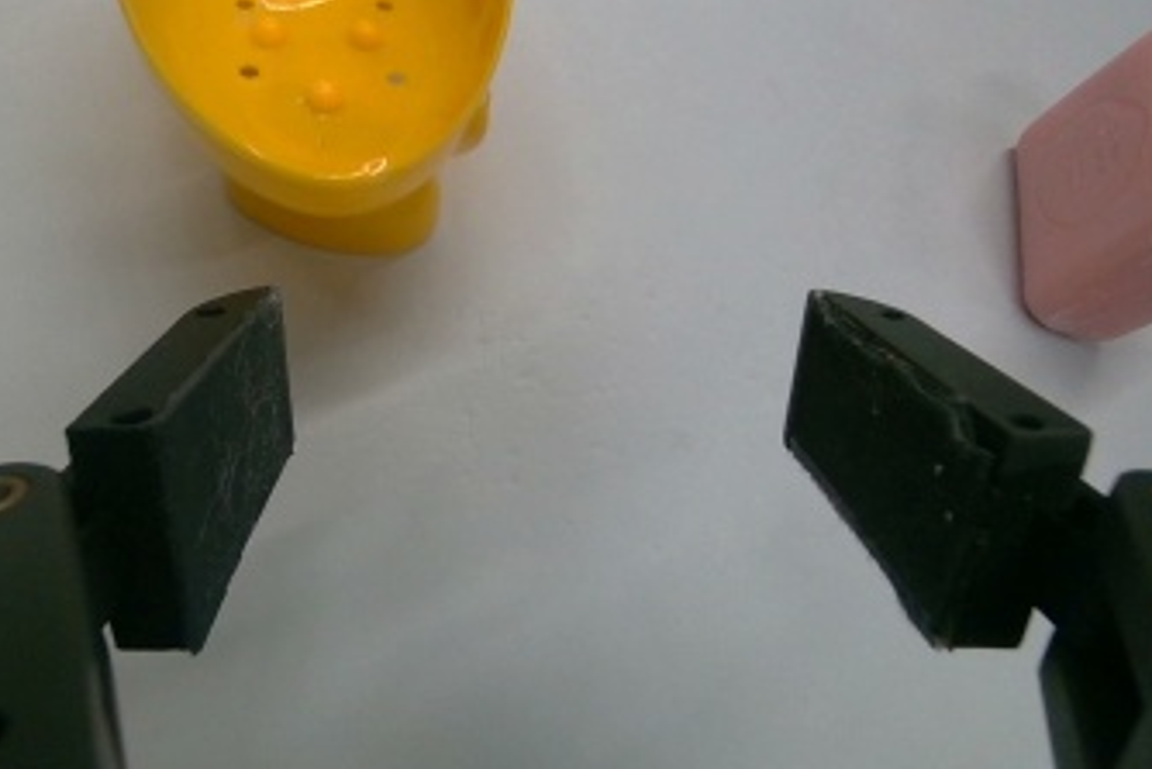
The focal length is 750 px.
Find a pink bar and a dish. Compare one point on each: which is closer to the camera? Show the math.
Pink bar: pixel (1122, 184), depth ~ 18.8 cm
Dish: pixel (319, 81), depth ~ 15.8 cm
Comparison: 15.8 < 18.8
Closer to the camera: dish
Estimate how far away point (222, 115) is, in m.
0.148
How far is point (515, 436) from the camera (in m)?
0.160
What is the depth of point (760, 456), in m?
0.171
